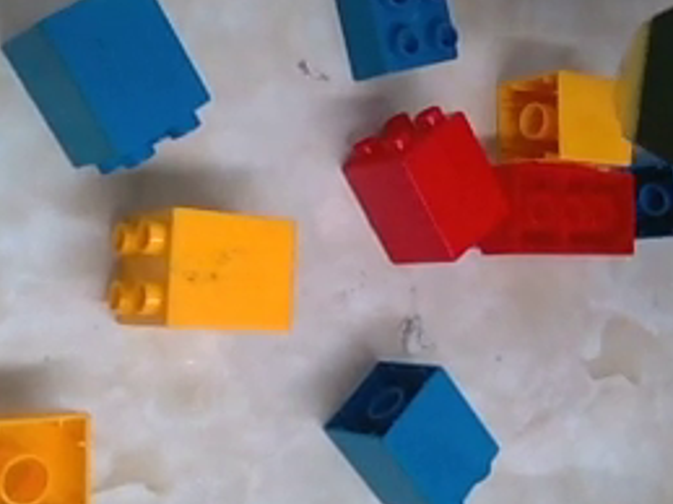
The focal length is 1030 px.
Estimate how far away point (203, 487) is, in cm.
30.2
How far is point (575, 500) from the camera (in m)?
0.398
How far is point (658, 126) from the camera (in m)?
0.288
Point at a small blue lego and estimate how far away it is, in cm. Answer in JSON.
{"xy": [396, 16], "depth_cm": 33.0}
